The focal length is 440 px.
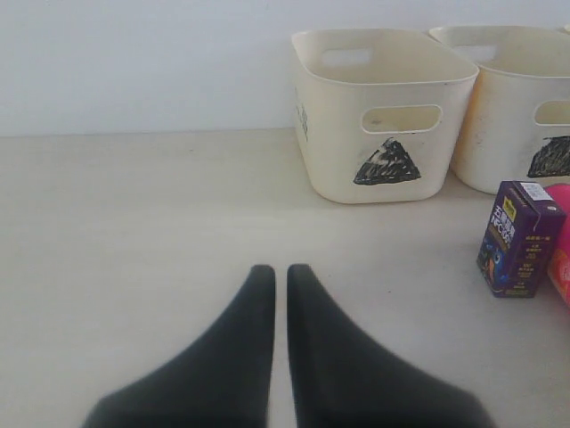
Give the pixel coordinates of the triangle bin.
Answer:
(382, 116)

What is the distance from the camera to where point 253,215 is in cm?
48.9

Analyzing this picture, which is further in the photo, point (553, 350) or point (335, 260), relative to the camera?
point (335, 260)

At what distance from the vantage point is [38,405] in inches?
11.76

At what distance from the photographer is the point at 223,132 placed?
0.69 metres

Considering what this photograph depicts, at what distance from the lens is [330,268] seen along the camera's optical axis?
412 mm

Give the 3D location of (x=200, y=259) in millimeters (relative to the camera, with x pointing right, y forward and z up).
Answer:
(-80, 425, -64)

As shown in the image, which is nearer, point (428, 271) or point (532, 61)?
point (428, 271)

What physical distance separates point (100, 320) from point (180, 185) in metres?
0.22

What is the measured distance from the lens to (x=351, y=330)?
0.08 metres

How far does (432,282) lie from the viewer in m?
0.40

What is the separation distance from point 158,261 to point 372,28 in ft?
1.44

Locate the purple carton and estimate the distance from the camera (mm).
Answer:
[519, 237], 336 mm

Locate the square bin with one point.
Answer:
(508, 116)

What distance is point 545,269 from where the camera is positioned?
354 millimetres

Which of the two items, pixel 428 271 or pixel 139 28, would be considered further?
pixel 139 28

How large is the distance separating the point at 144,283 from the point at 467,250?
0.31 m

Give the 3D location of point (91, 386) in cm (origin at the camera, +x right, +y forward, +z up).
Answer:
(-13.4, 31.1, -13.5)

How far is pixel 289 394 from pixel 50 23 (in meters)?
0.56

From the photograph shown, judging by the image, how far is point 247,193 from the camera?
1.741 ft
